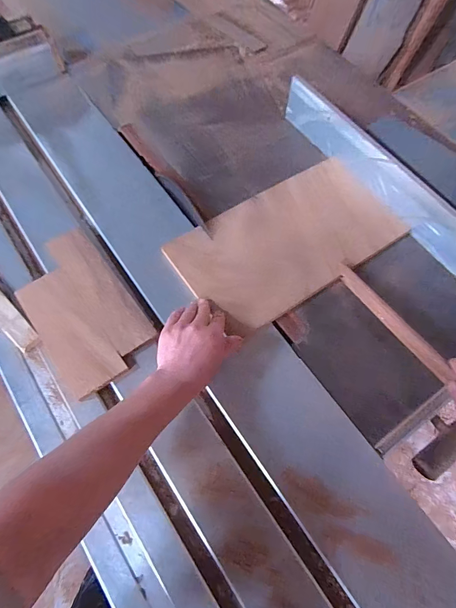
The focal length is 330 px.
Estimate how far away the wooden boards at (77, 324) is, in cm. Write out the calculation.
Edge pixels: (46, 243), (126, 355)
True size ≈ 21.4 cm
Apparent size = sqrt((126 - 46)^2 + (355 - 243)^2) = 138 px
Distance from the camera = focal length * true size / apparent size = 330 * 21.4 / 138 = 51.2 cm
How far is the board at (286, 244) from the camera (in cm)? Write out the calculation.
Edge pixels: (197, 296), (368, 189)
True size ≈ 34.1 cm
Apparent size = sqrt((368 - 197)^2 + (296 - 189)^2) = 202 px
Distance from the camera = focal length * true size / apparent size = 330 * 34.1 / 202 = 55.7 cm
